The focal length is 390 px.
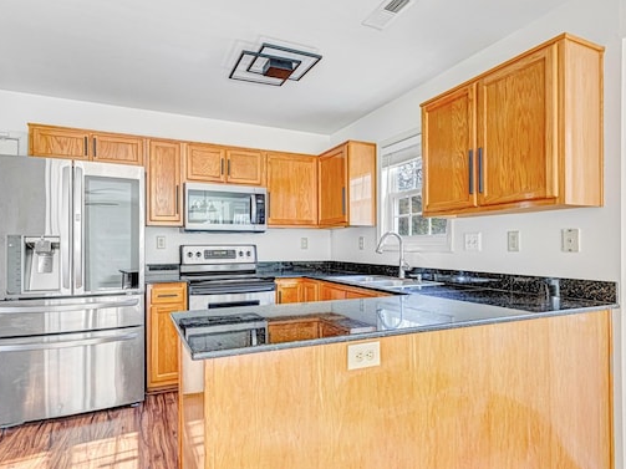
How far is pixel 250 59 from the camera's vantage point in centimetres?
261

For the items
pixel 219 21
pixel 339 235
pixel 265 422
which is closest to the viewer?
pixel 265 422

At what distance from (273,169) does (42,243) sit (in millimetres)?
2108

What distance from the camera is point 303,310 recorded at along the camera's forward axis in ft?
5.20

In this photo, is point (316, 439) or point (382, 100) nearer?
point (316, 439)

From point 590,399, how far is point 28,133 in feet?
13.6

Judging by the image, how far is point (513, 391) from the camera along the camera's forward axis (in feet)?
5.04

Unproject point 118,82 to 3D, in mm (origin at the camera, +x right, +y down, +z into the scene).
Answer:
(-1505, -1175, 2983)

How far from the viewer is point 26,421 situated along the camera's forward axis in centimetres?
256

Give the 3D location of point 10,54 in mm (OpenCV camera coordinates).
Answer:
(-1988, -1185, 2507)

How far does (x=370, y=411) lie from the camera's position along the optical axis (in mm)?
1251

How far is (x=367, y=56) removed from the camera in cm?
264

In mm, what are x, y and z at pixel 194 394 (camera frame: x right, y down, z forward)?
(-353, 478, 1157)

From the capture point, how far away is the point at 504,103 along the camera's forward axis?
1.96 meters

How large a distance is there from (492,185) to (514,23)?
3.33 ft

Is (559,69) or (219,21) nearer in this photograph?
(559,69)

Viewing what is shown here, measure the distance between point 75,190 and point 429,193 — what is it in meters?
2.42

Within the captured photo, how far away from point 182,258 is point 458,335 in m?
2.88

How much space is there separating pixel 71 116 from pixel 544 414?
390 cm

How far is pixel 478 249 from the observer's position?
259 cm

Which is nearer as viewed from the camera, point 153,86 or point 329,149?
point 153,86

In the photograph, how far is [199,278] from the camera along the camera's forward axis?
349 centimetres

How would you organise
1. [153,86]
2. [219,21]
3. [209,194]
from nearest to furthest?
1. [219,21]
2. [153,86]
3. [209,194]
